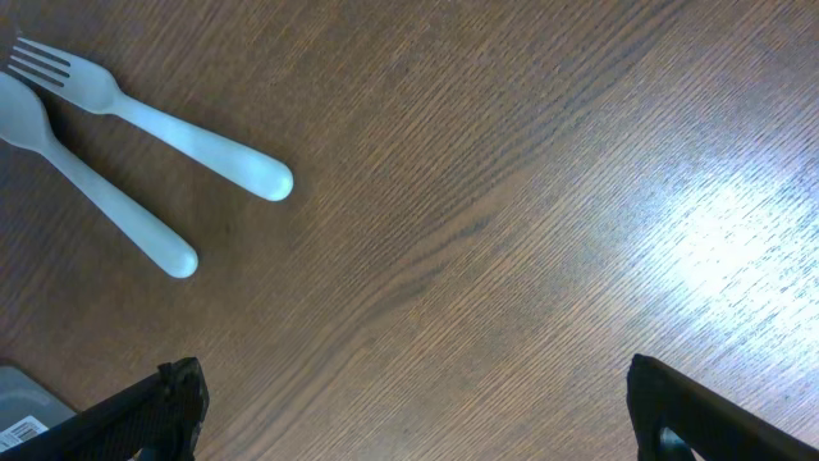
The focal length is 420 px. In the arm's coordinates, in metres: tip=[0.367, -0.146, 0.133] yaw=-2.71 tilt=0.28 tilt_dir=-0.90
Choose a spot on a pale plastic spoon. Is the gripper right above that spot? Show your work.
Pale plastic spoon: at (27, 133)
Going straight down, the gripper lands at: (424, 252)
Error right in the picture ≈ -0.221 m
Error up in the picture ≈ 0.064 m
Picture right, in the arm's axes = (cos(yaw), sin(yaw)) = (cos(-2.71), sin(-2.71)) = (-0.908, -0.418)
Picture up, in the arm's axes = (-sin(yaw), cos(yaw)) = (0.418, -0.908)
Move = error right · picture right + error up · picture up = -0.221 · (-0.908, -0.418) + 0.064 · (0.418, -0.908) = (0.227, 0.034) m
New position = tip + move = (0.367, -0.146) + (0.227, 0.034) = (0.594, -0.112) m
Distance to move = √(0.227² + 0.034²) = 0.230 m
Lined up (within 0.02 m)? 0.230 ≥ 0.02, so no
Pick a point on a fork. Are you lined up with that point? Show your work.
Fork: at (86, 87)
Going straight down, the gripper lands at: (424, 252)
Error right in the picture ≈ -0.184 m
Error up in the picture ≈ 0.089 m
Picture right, in the arm's axes = (cos(yaw), sin(yaw)) = (cos(-2.71), sin(-2.71)) = (-0.908, -0.418)
Picture up, in the arm's axes = (-sin(yaw), cos(yaw)) = (0.418, -0.908)
Move = error right · picture right + error up · picture up = -0.184 · (-0.908, -0.418) + 0.089 · (0.418, -0.908) = (0.204, -0.004) m
New position = tip + move = (0.367, -0.146) + (0.204, -0.004) = (0.571, -0.150) m
Distance to move = √(0.204² + (-0.004)²) = 0.204 m
Lined up (within 0.02 m)? 0.204 ≥ 0.02, so no
